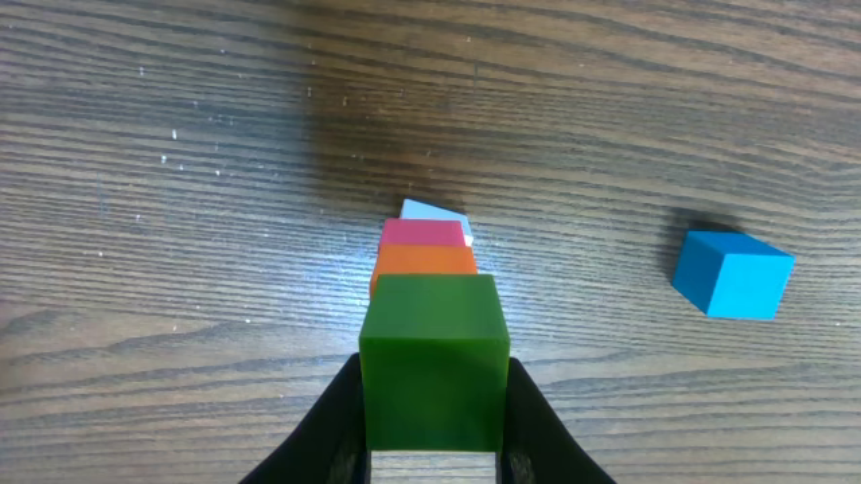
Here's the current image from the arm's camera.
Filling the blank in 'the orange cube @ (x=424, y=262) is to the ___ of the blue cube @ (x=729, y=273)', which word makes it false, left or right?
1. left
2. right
2
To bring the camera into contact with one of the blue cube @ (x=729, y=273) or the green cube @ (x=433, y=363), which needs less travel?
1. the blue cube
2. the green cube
2
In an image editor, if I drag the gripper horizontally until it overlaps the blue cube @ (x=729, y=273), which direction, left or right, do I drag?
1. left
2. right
2
